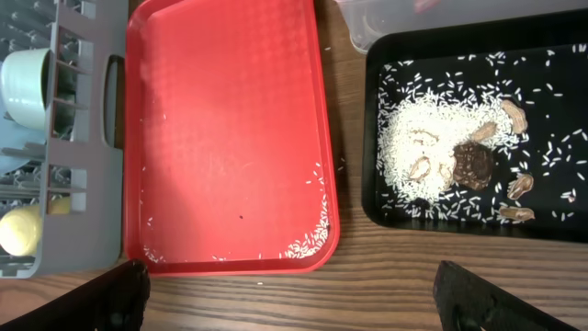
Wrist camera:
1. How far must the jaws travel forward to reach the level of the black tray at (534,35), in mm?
Approx. 217 millimetres.
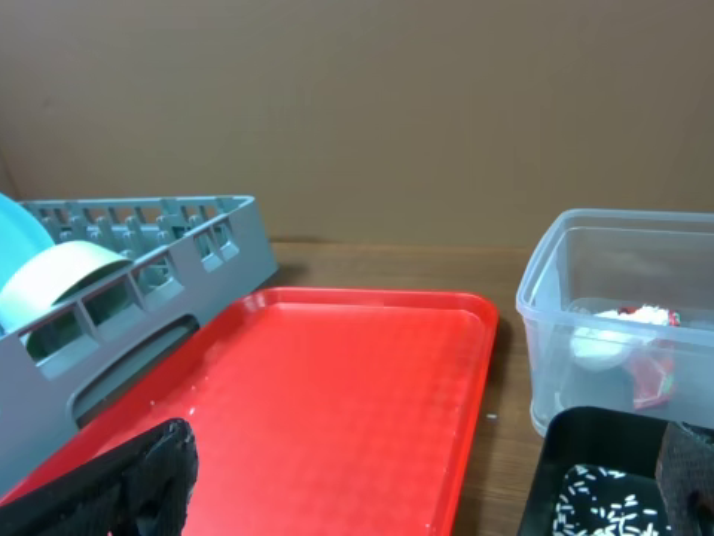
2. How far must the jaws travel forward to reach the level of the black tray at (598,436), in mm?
Approx. 156 millimetres.
